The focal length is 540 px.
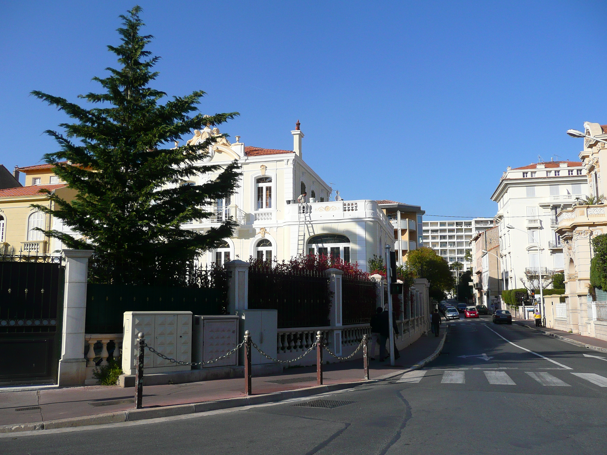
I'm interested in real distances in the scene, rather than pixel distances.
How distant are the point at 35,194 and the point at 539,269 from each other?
5083cm

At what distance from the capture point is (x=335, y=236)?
30.5m

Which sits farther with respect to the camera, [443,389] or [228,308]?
[228,308]

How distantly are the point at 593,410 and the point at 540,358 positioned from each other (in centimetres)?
1092

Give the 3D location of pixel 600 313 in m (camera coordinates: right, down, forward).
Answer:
(16.49, 4.81, 29.52)

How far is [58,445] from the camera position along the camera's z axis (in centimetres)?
650

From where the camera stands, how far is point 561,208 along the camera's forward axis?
41.8m

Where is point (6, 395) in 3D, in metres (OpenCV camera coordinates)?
(-5.33, 3.01, 9.75)

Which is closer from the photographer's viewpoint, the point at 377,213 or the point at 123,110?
the point at 123,110

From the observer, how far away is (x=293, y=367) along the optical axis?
14641 mm

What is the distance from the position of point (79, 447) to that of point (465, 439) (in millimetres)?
4558

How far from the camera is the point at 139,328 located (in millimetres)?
10907

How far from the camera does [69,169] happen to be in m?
13.2

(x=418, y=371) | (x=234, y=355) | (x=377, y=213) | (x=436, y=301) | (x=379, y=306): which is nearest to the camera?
(x=234, y=355)

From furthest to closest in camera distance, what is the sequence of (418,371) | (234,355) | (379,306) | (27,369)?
(379,306) > (418,371) > (234,355) > (27,369)

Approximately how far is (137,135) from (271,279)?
504 cm

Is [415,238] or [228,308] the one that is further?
[415,238]

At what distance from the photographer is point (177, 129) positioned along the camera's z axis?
13616mm

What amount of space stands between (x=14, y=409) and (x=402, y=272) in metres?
30.9

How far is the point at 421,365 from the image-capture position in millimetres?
16132

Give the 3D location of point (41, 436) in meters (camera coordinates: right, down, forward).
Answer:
(-3.38, 2.70, 7.00)

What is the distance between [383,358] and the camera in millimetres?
17013

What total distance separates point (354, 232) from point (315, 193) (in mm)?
8270
